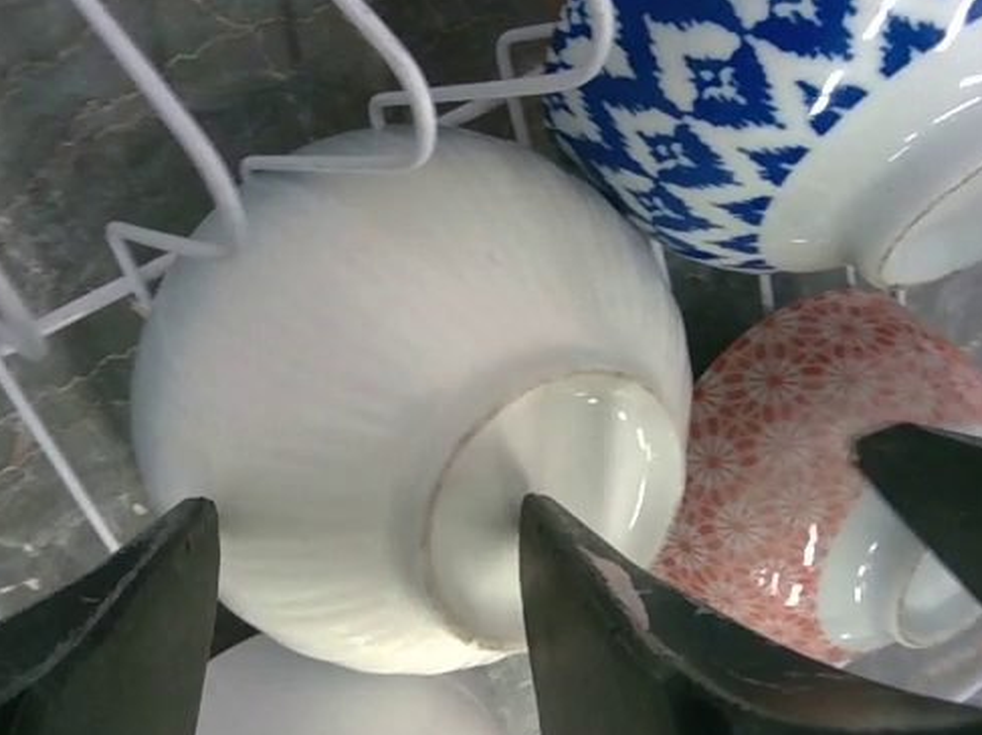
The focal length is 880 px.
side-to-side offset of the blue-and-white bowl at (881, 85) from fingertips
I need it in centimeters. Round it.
right by 7 centimeters

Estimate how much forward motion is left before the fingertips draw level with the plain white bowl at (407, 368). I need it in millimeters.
11 millimeters

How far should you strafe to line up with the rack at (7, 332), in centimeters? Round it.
left by 8 centimeters

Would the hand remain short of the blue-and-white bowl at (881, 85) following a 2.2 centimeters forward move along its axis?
yes

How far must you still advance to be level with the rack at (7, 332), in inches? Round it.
2 inches

